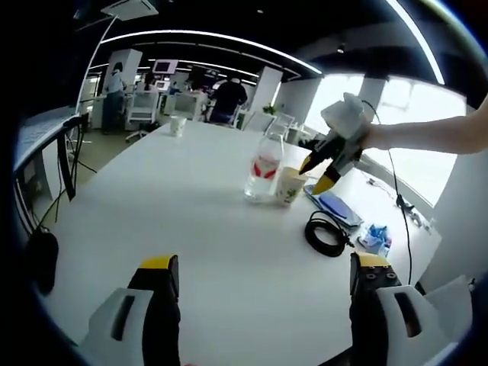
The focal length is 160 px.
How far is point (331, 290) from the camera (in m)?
0.20
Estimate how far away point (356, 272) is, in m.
0.08
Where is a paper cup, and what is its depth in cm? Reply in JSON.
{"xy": [290, 183], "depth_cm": 35.3}
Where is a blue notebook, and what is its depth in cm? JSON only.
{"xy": [325, 201], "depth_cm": 45.9}
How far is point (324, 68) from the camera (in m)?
3.43
